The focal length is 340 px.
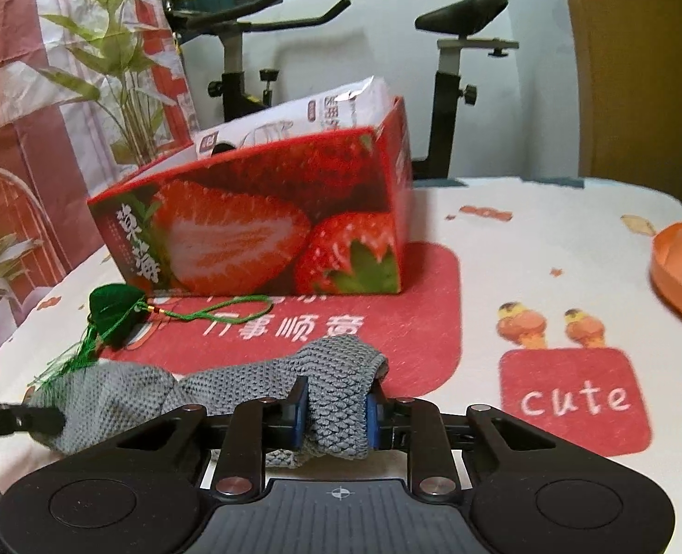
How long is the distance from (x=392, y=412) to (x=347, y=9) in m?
1.222

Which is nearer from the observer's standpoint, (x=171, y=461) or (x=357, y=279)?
(x=171, y=461)

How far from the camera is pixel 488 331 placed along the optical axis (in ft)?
0.708

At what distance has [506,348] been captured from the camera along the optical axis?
20.0cm

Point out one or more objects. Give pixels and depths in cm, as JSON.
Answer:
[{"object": "strawberry box", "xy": [260, 229], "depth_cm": 26.0}]

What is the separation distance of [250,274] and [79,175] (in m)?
0.523

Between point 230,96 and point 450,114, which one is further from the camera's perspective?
point 230,96

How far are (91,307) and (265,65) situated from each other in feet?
3.667

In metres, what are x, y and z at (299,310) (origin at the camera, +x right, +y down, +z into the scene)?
(-0.034, 0.027, 0.277)

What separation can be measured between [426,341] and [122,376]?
7.77 inches

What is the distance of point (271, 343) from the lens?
0.252m

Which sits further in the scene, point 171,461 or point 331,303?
point 331,303

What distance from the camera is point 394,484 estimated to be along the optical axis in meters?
0.055

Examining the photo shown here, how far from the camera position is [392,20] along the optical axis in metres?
0.880

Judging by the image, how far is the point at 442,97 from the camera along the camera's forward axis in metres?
0.755

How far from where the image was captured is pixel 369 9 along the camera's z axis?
2.870ft

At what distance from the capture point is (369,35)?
36.49 inches

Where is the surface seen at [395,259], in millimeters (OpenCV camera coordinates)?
(39, -13, 250)
